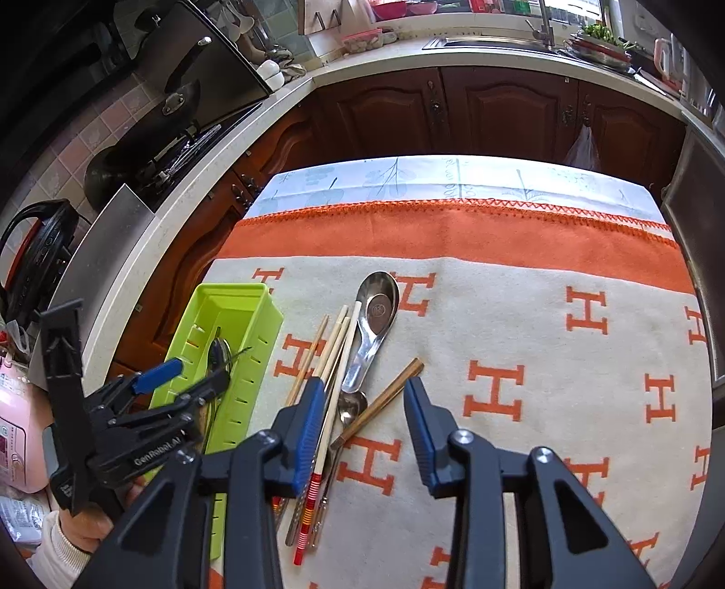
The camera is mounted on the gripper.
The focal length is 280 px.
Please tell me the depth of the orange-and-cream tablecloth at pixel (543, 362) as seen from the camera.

18.5 centimetres.

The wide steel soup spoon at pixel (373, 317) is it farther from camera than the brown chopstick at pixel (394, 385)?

yep

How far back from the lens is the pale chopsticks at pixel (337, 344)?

About 24.7 centimetres from the camera.

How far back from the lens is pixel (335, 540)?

Somewhere near 16.3 centimetres.

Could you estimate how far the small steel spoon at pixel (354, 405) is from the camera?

About 20.7 centimetres from the camera.

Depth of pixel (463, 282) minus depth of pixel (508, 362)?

Something like 4.5 centimetres.

